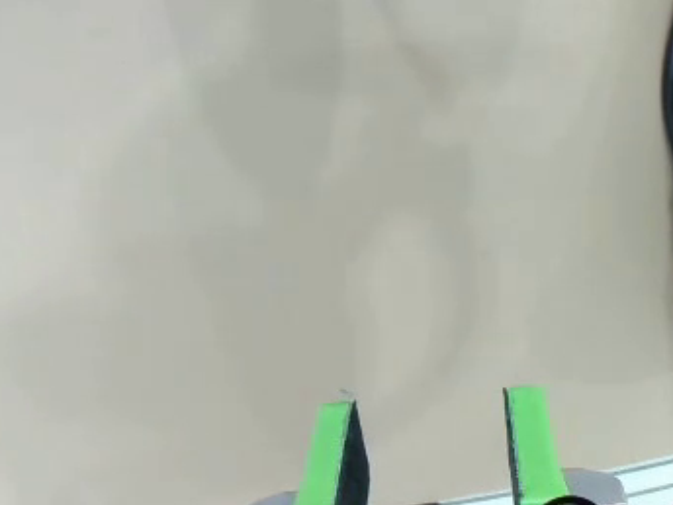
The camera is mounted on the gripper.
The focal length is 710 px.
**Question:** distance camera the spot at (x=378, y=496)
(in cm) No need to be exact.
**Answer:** around 39 centimeters

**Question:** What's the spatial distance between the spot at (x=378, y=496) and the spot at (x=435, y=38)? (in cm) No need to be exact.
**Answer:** around 25 centimeters

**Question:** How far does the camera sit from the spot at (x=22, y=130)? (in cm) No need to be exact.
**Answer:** around 31 centimeters

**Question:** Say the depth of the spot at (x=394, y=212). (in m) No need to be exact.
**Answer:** around 0.34 meters

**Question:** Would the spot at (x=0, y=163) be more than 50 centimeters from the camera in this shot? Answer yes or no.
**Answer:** no

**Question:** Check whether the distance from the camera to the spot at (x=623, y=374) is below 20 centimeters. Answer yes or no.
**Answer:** no

